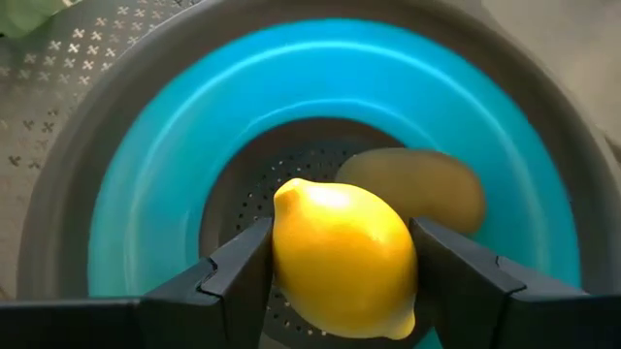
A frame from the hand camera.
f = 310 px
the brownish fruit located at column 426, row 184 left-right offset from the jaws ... Right 3.6 cm.
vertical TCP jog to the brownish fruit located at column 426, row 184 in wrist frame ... Up 0.5 cm.
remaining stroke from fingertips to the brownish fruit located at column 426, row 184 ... 2.9 cm.
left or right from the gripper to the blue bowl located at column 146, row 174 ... Left.
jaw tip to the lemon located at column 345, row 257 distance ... 2.5 cm.
